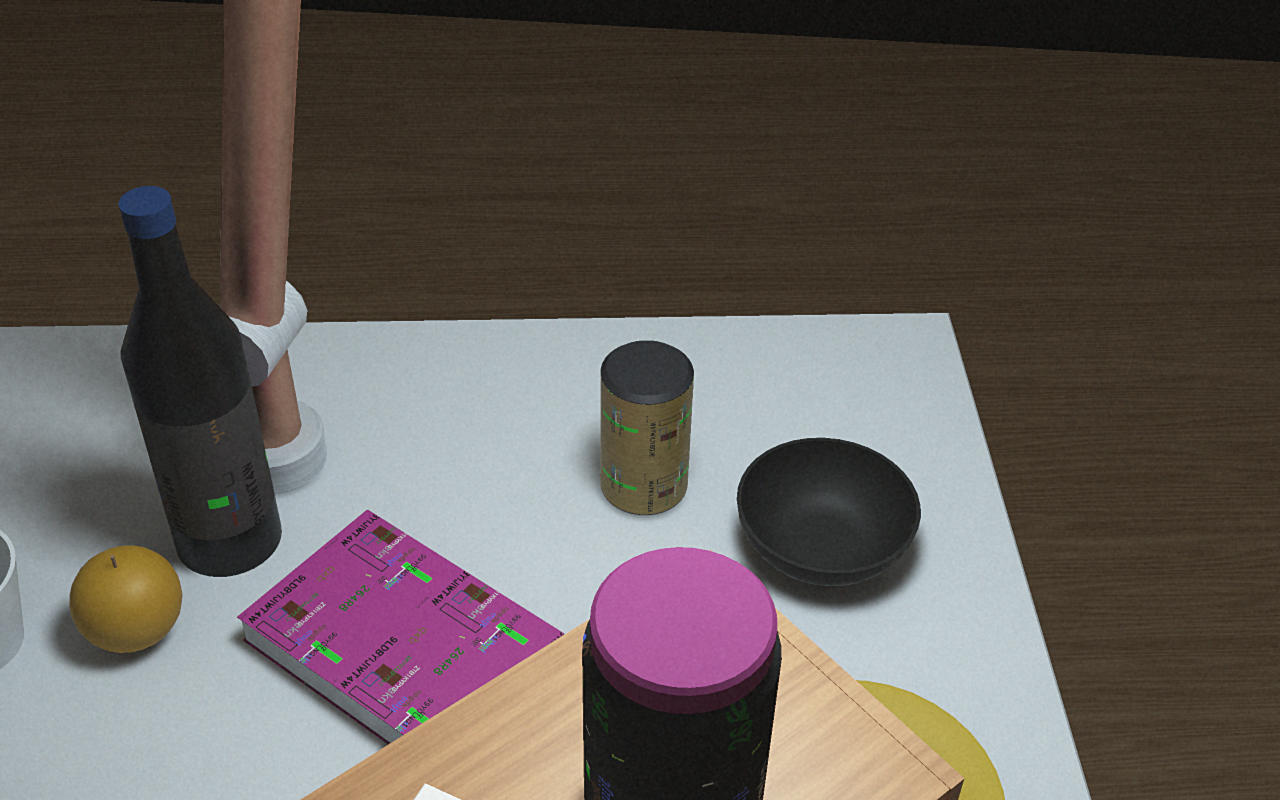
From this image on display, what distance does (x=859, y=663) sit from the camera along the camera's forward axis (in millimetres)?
1047

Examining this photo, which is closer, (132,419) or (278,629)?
(278,629)

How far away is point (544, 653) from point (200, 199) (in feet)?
7.634

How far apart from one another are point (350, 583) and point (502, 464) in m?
0.172

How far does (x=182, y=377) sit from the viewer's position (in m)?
0.963

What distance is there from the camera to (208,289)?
2659mm

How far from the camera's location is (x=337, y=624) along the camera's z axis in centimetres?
103.0

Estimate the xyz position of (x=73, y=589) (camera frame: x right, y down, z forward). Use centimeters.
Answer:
(-37.4, 12.5, 101.3)

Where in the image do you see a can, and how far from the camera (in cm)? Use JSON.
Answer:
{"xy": [645, 426], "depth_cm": 107.3}

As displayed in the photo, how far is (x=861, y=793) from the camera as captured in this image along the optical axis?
2.157 ft

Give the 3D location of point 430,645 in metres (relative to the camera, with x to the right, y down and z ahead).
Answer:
(-0.139, 0.163, 1.019)

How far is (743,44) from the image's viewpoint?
3.286 meters

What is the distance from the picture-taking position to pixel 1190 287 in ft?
8.896

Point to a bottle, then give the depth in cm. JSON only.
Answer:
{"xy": [194, 403], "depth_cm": 97.7}

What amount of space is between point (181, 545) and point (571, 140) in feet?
6.671

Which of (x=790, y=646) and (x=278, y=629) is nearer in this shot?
(x=790, y=646)

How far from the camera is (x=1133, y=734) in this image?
79.81 inches

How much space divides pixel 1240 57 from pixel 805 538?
8.464 feet

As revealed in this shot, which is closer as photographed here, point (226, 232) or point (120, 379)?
point (226, 232)
